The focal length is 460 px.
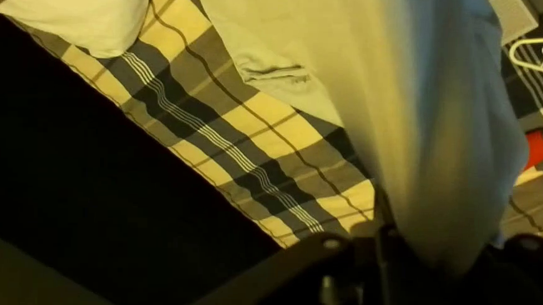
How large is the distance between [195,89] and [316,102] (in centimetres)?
26.3

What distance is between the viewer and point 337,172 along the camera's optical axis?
0.993m

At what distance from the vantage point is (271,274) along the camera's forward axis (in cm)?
10.7

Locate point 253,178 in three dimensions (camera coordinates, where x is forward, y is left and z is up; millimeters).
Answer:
(1125, 42, -64)

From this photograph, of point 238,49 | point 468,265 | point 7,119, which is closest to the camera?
point 468,265

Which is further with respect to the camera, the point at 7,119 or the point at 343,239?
the point at 7,119

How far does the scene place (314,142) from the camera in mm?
958

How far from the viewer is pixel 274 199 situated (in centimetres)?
115.7

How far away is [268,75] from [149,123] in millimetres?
393

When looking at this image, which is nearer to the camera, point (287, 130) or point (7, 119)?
point (287, 130)

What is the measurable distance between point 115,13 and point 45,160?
41.22 inches

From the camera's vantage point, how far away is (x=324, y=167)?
3.270ft

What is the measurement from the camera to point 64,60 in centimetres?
107.1

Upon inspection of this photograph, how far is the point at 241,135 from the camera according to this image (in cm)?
102.4

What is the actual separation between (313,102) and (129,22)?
36.8cm

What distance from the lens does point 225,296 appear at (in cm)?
10.1

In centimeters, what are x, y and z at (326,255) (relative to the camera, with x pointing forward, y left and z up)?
(11.3, -1.4, -2.6)

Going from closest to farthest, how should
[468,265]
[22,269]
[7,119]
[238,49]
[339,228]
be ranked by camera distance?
1. [468,265]
2. [238,49]
3. [339,228]
4. [7,119]
5. [22,269]

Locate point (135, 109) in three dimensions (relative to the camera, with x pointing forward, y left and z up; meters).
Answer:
(1.105, 0.315, 0.101)

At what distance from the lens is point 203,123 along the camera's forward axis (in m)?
1.043

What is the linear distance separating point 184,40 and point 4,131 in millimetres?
1083

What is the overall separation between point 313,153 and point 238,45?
28.2 cm

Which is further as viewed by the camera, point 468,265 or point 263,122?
point 263,122
